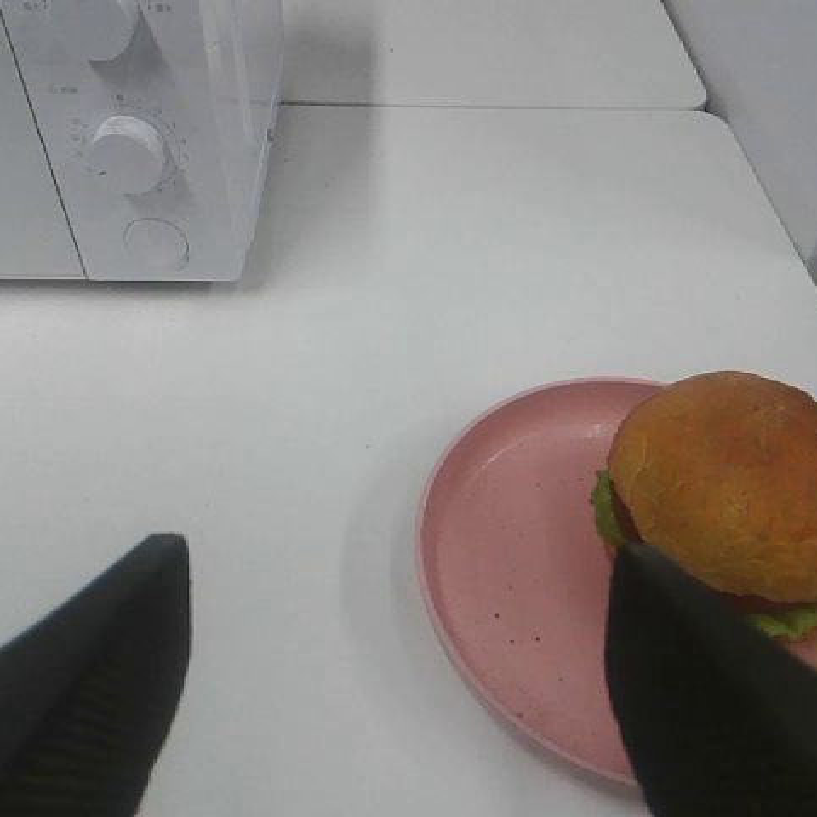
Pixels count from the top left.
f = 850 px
Distance from the fingertips to the pink plate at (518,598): 26 cm.
Measured left/right from the fingertips, the burger sits 12 cm to the right.
Along the gripper's pointing direction, the burger lies ahead of the fingertips by 17 cm.
